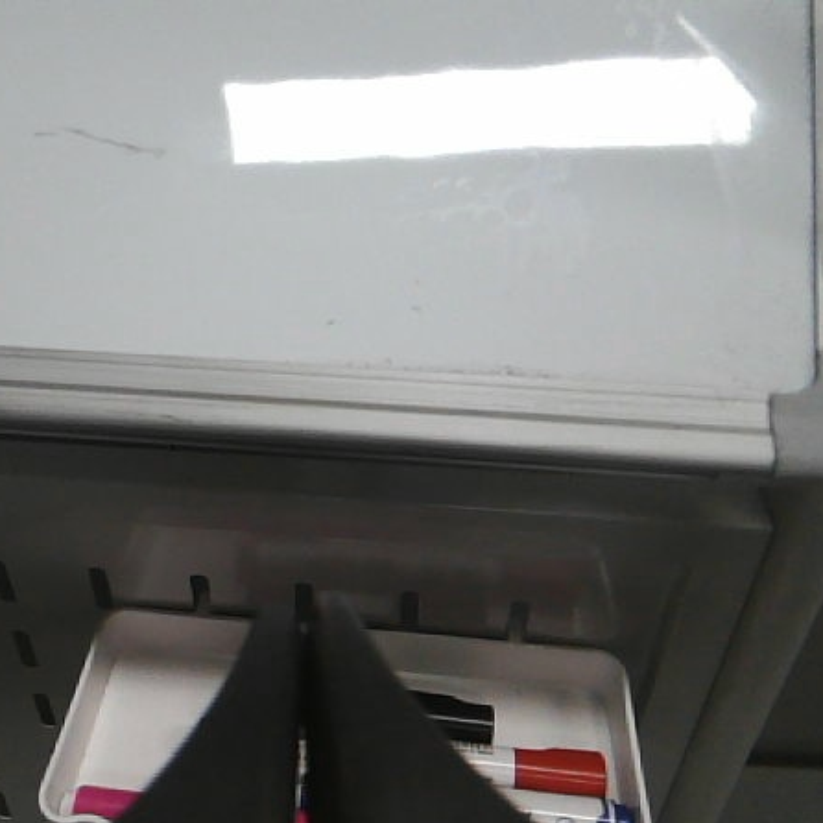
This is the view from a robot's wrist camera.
how far left-right is the marker seen at 582,822 relative to the hand
In metres, please. No need to be exact.
right by 0.09 m
How much more forward travel do the fingers need to be level with the marker seen at 582,822 in metres? No need to be exact.
0.14 m
Teleop check: in the wrist view, should I jog up or down to line up with the marker seen at 582,822, and how far in metres? No need to be exact.
down by 0.16 m
